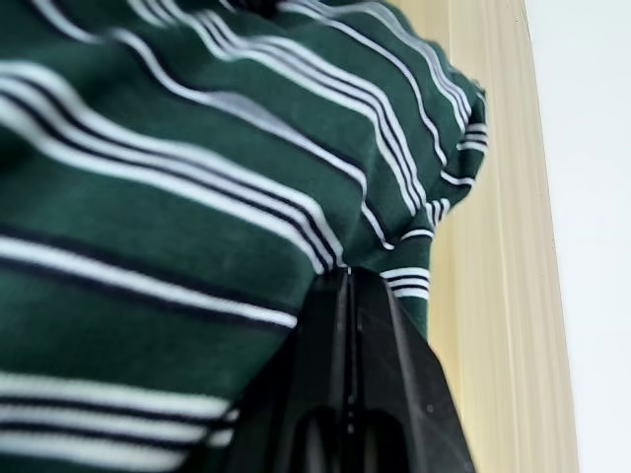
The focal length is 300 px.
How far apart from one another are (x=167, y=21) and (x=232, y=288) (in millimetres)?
77

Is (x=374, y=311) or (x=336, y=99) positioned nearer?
(x=374, y=311)

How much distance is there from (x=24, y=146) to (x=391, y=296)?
0.288ft

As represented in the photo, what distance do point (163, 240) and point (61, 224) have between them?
20 millimetres

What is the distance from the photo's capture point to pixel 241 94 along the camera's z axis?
0.081 meters

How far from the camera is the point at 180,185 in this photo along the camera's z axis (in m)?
0.071

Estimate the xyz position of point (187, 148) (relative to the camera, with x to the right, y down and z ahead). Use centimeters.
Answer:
(-3.3, -2.6, 7.4)

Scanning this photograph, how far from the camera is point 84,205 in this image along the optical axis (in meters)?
0.066

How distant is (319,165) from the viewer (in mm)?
85

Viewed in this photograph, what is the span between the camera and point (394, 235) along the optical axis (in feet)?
0.364

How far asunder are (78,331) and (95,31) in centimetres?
7.6

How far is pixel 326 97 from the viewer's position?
9.2cm

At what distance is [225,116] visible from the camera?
0.078 m

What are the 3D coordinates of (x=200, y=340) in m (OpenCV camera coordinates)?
(-0.026, 0.019, 0.064)

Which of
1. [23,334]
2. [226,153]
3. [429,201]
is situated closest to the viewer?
[23,334]

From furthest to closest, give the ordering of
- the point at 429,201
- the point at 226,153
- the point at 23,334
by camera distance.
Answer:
the point at 429,201
the point at 226,153
the point at 23,334

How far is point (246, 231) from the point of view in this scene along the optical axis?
72 millimetres

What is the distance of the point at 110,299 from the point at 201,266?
19mm

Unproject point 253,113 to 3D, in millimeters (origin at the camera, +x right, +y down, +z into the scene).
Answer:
(-19, -38, 81)

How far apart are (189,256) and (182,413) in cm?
3.3

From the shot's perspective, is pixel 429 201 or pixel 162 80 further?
pixel 429 201

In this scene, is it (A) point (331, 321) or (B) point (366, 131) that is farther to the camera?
(B) point (366, 131)

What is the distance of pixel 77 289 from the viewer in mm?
61
